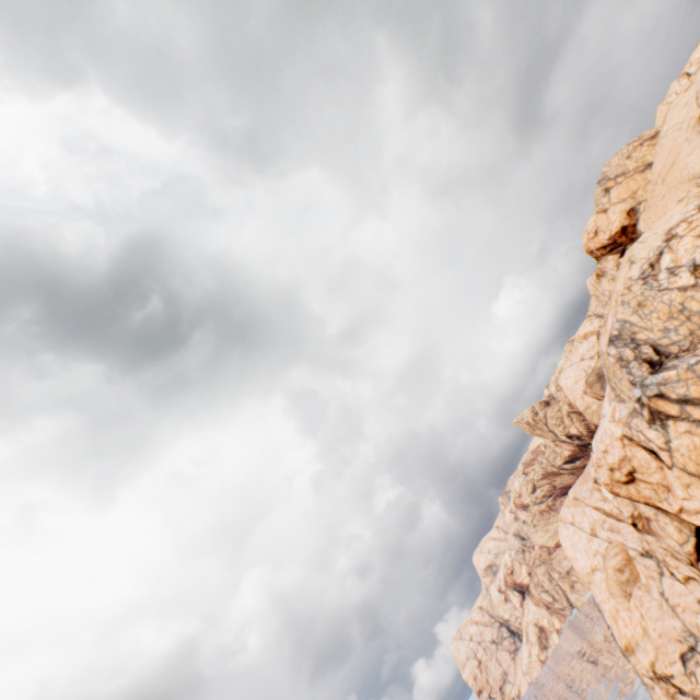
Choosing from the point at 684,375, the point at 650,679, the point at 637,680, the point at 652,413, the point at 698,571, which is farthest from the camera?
the point at 637,680

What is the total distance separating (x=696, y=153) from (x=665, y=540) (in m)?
29.6

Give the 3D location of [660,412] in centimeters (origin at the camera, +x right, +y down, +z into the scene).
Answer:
(1939, 393, 2189)

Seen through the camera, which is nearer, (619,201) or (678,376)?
(678,376)

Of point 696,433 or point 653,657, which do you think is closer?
point 696,433

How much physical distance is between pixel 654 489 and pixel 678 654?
2567 centimetres

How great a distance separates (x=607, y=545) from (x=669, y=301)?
34.4 m

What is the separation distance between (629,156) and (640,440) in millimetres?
35443

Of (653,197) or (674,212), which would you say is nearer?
(674,212)

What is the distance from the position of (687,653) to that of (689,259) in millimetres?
40051

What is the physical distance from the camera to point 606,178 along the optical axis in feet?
139

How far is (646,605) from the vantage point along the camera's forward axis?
123ft

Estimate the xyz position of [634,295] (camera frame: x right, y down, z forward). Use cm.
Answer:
(1856, -353, 2280)

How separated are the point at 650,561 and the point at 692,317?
103ft

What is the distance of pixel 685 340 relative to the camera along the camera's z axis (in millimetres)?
21156

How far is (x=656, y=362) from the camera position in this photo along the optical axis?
22.2 meters

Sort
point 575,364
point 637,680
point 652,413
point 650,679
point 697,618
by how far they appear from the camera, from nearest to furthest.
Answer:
point 652,413 → point 697,618 → point 650,679 → point 575,364 → point 637,680

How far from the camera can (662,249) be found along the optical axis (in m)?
22.2

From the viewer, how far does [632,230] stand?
39406mm

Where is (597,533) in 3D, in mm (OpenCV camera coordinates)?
(29728, 21984, 42000)

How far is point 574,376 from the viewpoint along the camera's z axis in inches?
1950

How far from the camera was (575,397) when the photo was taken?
47.2 meters

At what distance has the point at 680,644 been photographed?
34875mm
